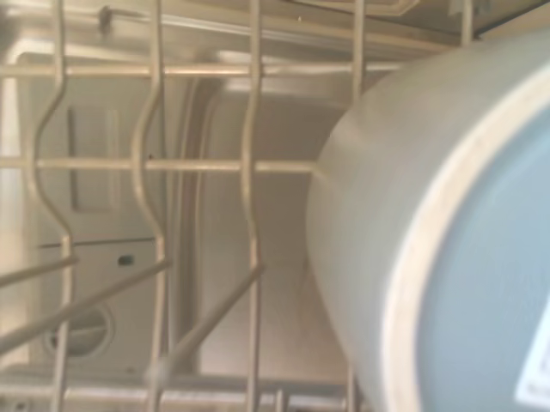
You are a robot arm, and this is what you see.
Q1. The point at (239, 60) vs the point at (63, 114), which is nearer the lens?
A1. the point at (63, 114)

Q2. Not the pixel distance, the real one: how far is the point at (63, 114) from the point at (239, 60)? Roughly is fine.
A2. 117 millimeters

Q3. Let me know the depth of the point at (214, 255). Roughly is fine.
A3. 356 millimeters

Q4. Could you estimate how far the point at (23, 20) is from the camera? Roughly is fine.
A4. 299 millimeters

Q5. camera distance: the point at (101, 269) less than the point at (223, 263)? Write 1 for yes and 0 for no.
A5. 1

